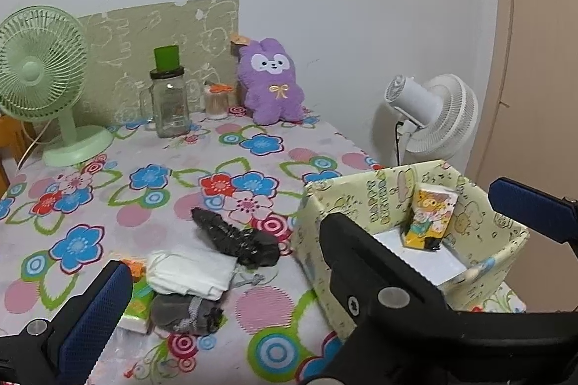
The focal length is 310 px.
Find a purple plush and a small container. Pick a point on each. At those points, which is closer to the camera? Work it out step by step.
Purple plush: pixel (266, 71), depth ≈ 64.9 cm
Small container: pixel (164, 102), depth ≈ 58.1 cm
Compare the depths: 58.1 < 64.9
Answer: small container
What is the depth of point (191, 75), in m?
0.708
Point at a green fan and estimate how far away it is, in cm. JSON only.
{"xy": [35, 55], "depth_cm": 37.5}
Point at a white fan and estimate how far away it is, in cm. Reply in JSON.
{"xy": [441, 108], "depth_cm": 73.0}
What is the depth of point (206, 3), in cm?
62.7
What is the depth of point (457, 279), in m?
0.173
